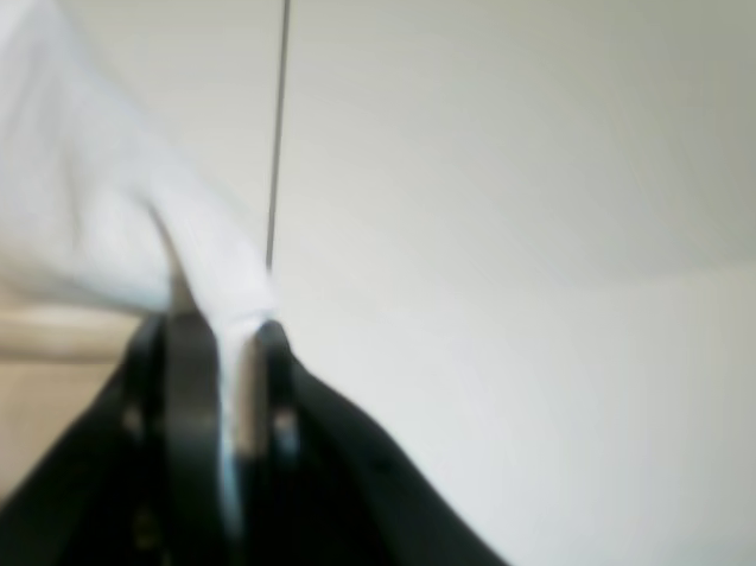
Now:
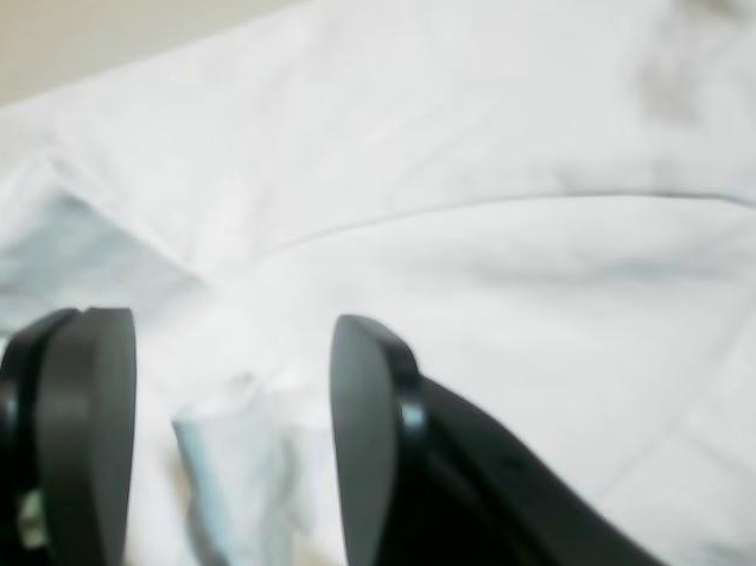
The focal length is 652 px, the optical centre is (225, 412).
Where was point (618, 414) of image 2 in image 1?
out of view
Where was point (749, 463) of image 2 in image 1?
out of view
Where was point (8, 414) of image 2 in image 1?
on the gripper
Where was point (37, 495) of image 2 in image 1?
on the gripper
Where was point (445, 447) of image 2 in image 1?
on the gripper
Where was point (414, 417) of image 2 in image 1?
on the gripper
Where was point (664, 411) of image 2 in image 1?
out of view
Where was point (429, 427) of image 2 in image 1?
on the gripper
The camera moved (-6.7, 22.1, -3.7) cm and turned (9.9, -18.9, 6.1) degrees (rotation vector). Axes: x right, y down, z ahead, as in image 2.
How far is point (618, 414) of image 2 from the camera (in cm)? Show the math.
Match in image 1: out of view, so can't triangulate
Depth by eye ≈ 16.7 cm
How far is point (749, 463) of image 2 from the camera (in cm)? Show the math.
Match in image 1: out of view, so can't triangulate
Depth by eye ≈ 15.6 cm
